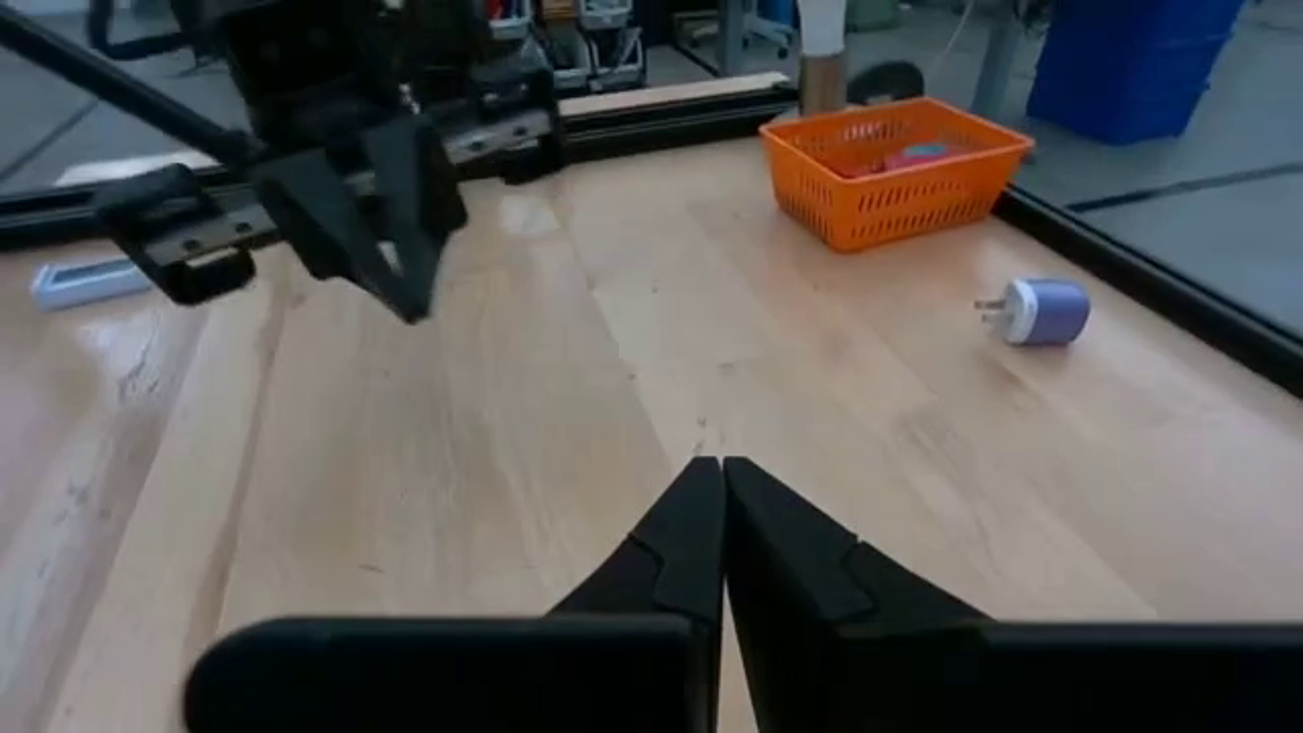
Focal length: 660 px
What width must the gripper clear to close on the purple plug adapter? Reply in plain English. Around 1.4 inches, I'd say.
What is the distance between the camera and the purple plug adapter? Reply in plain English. 13.5 inches from the camera.
